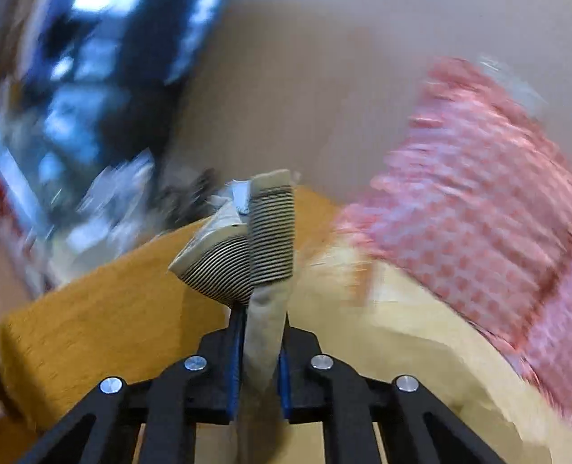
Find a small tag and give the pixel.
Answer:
[241, 199]

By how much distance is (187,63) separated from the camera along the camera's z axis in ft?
1.631

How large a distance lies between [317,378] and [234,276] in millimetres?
52

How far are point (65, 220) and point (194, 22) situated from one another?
1.916 ft

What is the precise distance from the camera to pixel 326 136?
23.91 inches

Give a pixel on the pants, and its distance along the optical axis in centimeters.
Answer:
(263, 338), 8.6 centimeters

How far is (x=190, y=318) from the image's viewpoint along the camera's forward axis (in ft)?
0.644

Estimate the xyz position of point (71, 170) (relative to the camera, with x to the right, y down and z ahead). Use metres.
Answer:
(-0.649, -0.197, 0.648)

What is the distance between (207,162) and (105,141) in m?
0.312

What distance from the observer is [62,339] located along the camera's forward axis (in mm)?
125

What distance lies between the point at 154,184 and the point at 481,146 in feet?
2.375

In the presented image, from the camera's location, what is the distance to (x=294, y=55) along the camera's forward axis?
574 mm

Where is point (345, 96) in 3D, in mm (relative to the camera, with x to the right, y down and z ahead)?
(140, -306, 565)

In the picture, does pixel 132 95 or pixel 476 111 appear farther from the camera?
pixel 132 95

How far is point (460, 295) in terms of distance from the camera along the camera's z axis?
43.7 cm

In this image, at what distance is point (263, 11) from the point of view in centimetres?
55.8

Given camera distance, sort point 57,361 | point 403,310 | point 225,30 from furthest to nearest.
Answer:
point 225,30 > point 403,310 > point 57,361

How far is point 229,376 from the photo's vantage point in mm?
73

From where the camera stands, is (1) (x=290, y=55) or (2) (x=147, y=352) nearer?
(2) (x=147, y=352)
